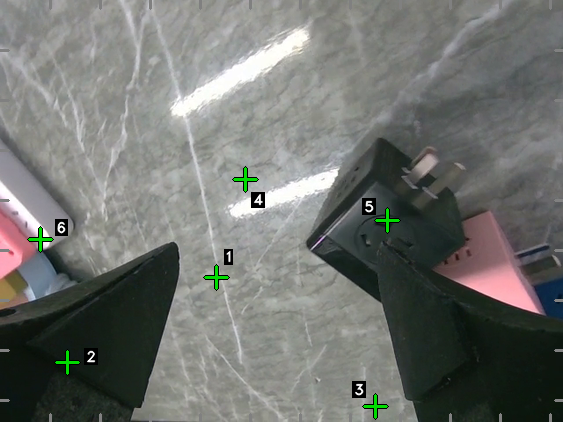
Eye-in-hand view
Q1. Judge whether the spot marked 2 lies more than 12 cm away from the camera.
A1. no

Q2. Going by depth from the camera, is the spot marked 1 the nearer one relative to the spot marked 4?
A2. no

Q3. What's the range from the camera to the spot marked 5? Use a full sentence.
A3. The distance between the lens and the spot marked 5 is 16.9 cm.

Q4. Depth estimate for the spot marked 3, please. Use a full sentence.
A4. Along the camera's viewing axis, the spot marked 3 is 33.5 cm out.

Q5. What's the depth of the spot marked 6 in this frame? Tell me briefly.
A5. The spot marked 6 sits 31.2 cm from the camera.

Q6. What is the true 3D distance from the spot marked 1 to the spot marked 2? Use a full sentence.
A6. The segment joining the spot marked 1 and the spot marked 2 has a length of 23.9 cm.

